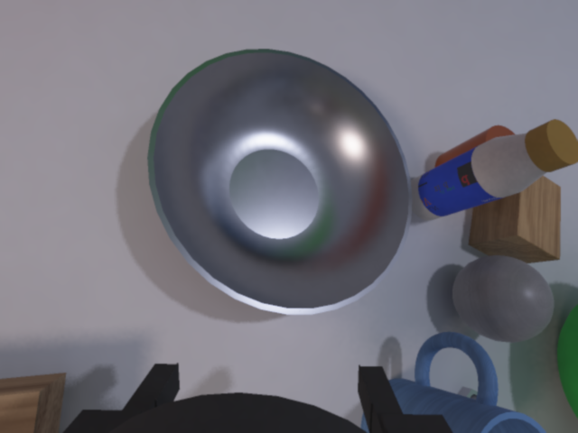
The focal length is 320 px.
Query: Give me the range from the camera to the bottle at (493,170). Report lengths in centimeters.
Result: Maybe 21.7 cm.
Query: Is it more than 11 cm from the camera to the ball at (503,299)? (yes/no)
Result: yes
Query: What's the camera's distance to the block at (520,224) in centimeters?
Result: 26.7 cm, roughly.
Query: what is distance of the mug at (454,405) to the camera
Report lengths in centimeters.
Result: About 18.2 cm from the camera.
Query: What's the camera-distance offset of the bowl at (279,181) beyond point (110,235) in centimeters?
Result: 4.7 cm.
